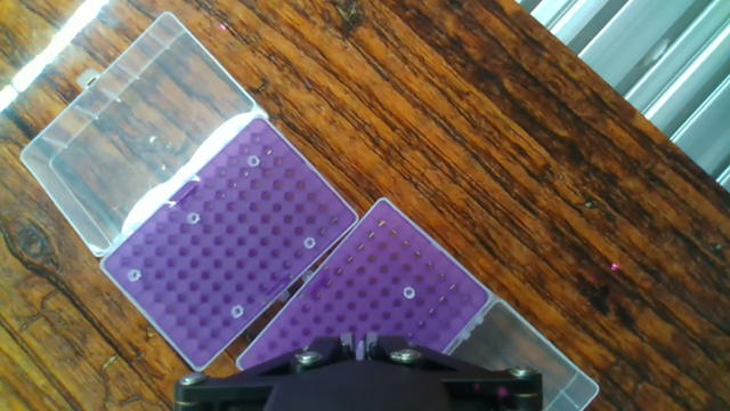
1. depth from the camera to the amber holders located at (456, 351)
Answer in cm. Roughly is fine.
I can't see the amber holders here.
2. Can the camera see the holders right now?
yes
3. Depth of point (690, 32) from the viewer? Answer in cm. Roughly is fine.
approximately 33 cm
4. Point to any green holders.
This photo doesn't show any green holders.
